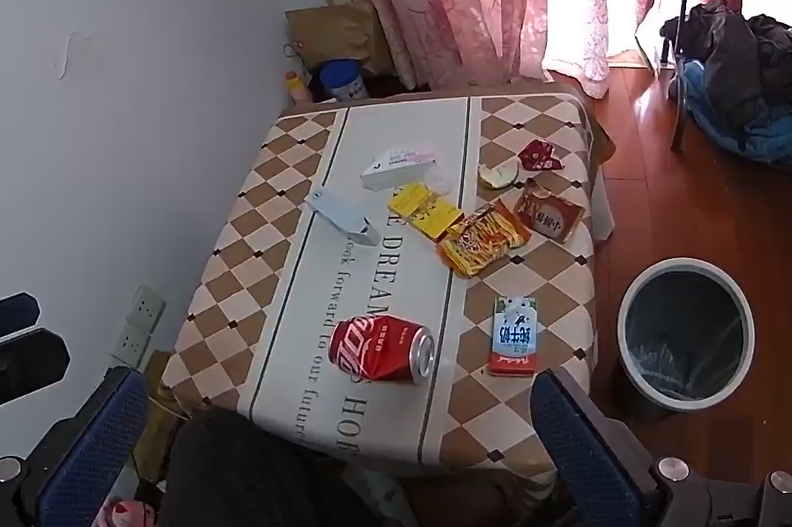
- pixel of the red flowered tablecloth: Red flowered tablecloth not visible
